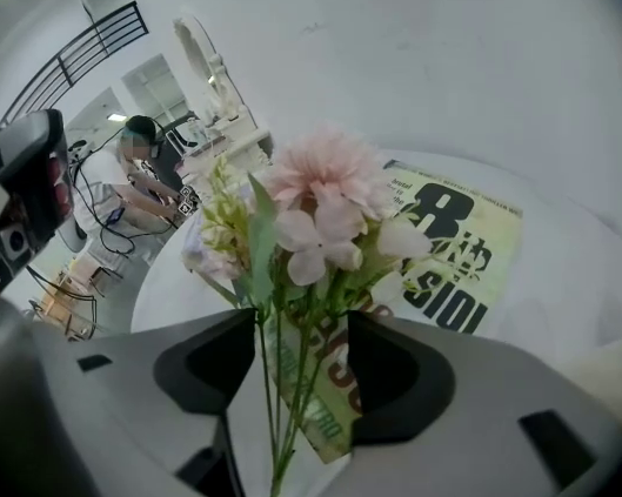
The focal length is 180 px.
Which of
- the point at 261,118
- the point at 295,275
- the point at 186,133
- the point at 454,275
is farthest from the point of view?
the point at 186,133

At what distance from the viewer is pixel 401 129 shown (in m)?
0.286

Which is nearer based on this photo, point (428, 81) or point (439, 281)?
point (439, 281)

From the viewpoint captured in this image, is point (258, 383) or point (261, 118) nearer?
point (258, 383)

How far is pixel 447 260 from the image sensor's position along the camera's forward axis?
0.396 ft

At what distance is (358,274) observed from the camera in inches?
3.98

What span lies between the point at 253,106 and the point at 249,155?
24.2 centimetres

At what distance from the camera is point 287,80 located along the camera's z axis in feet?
1.264

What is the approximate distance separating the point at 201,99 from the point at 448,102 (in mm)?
1869

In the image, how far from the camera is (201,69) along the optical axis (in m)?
0.707

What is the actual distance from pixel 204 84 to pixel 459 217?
159.0cm

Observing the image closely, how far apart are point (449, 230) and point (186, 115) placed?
2148 mm

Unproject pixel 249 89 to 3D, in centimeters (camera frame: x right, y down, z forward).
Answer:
(-26.1, -68.1, 55.5)

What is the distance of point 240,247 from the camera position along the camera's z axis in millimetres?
103

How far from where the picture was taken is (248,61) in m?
0.413

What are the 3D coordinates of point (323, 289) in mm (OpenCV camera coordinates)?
(7, 24, 101)

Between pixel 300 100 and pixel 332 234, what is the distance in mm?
552

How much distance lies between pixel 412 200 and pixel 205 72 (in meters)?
1.529

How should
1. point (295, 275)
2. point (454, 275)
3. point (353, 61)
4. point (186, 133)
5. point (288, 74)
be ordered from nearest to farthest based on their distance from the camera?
point (295, 275), point (454, 275), point (353, 61), point (288, 74), point (186, 133)

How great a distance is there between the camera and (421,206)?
157mm

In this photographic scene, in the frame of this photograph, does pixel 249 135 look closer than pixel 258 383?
No

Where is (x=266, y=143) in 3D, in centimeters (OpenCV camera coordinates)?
(-22.5, -52.6, 77.7)

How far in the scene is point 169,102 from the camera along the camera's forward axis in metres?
3.438
